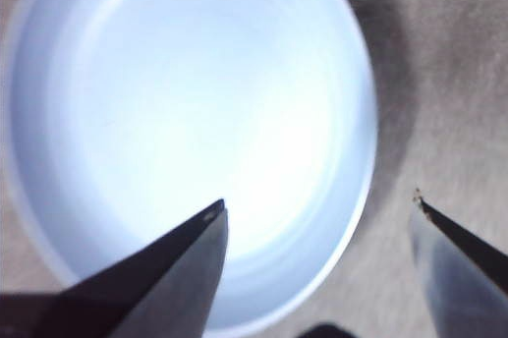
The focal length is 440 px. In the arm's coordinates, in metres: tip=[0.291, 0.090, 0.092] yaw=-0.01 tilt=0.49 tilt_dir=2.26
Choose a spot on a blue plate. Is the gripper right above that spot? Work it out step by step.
Blue plate: pixel (184, 107)
Spot straight below the gripper: (365, 199)
Offset right in the picture ≈ -0.099 m
Offset up in the picture ≈ 0.037 m
Picture right, in the arm's axes = (cos(yaw), sin(yaw)) = (cos(-0.01), sin(-0.01)) = (1.000, -0.010)
Picture up, in the arm's axes = (-sin(yaw), cos(yaw)) = (0.010, 1.000)
Move = offset right × picture right + offset up × picture up = -0.099 × (1.000, -0.010) + 0.037 × (0.010, 1.000) = (-0.099, 0.038) m
New position = tip + move = (0.291, 0.090) + (-0.099, 0.038) = (0.192, 0.128) m
Distance to move = √((-0.099)² + 0.038²) = 0.106 m
Lined up (within 0.02 m)? 0.106 ≥ 0.02, so no
